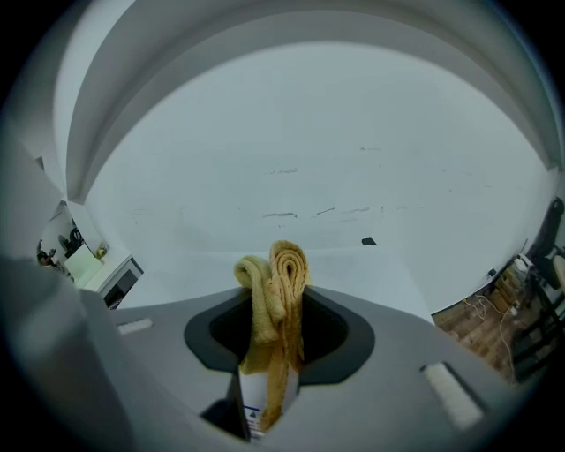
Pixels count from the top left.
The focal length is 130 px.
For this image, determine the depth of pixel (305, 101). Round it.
0.19m.

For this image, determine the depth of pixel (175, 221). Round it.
0.37m.

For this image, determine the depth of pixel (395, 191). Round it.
0.24m.

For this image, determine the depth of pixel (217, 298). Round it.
0.07m.

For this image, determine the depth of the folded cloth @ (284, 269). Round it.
0.10m.

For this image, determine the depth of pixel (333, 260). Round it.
0.34m.

